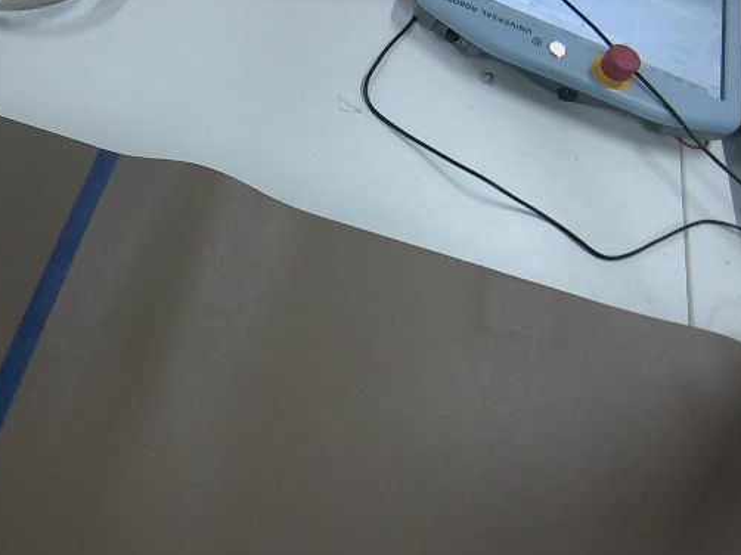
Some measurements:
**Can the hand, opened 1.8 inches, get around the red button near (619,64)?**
yep

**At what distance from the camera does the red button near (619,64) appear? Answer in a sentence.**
The camera depth at the red button near (619,64) is 21.4 inches.

